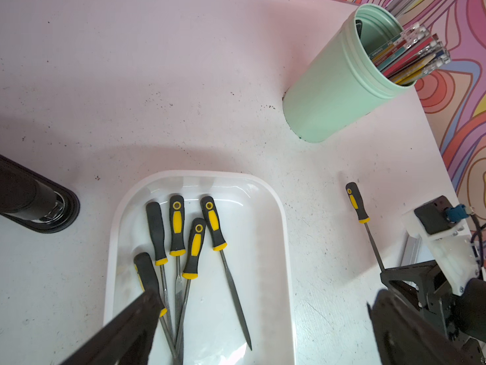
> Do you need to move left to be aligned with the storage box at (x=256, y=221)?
Yes.
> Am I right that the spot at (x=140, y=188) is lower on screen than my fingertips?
No.
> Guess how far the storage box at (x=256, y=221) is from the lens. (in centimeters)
About 29.2 cm.
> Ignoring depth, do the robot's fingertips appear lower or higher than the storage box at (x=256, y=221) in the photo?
Lower.
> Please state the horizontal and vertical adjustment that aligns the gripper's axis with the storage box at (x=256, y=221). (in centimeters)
1.1 cm left and 9.3 cm down.
